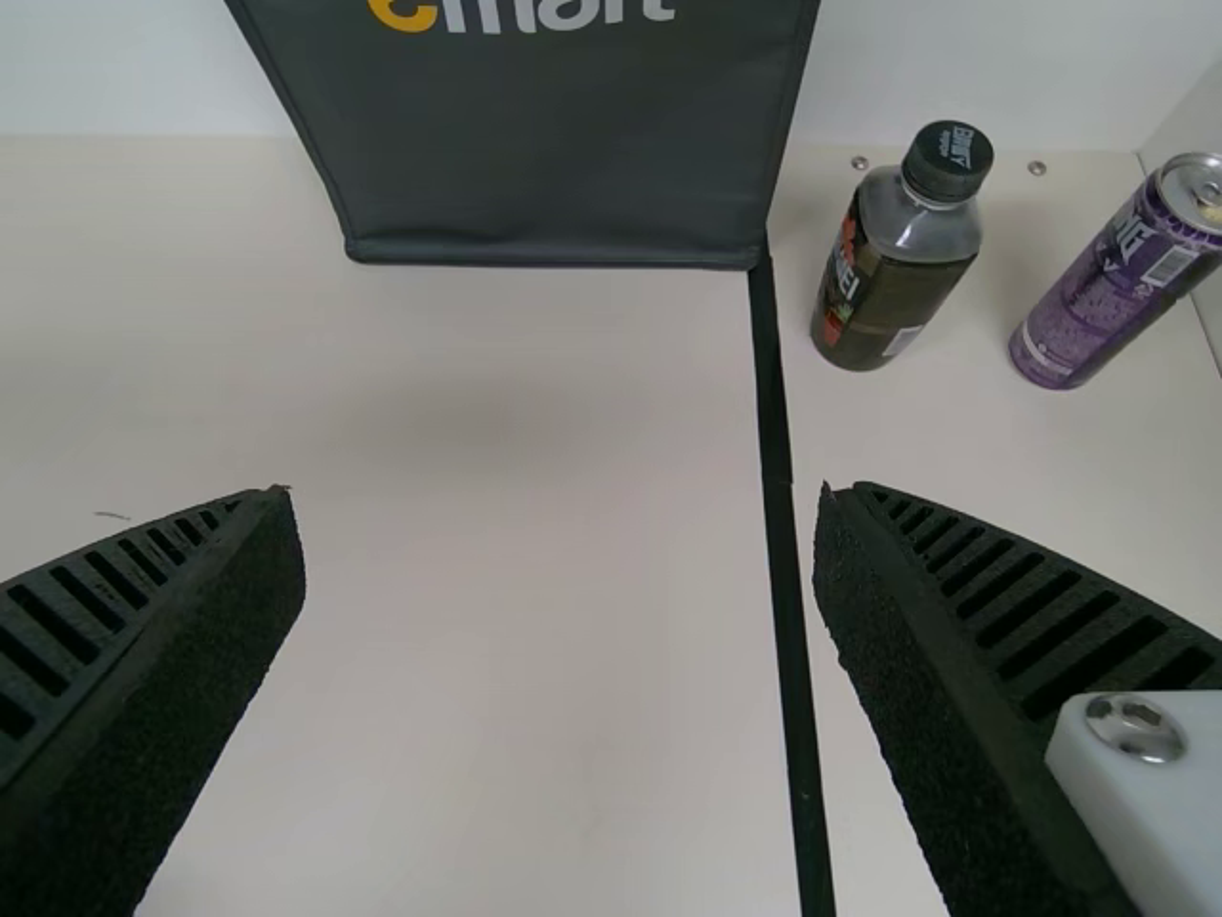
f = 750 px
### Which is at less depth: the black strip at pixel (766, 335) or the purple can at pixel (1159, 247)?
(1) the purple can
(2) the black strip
(1)

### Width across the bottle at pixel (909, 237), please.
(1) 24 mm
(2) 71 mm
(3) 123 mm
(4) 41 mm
(2)

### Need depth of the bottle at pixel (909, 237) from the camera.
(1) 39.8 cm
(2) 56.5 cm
(1)

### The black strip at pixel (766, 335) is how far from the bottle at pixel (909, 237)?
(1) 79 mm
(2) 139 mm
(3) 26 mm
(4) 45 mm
(2)

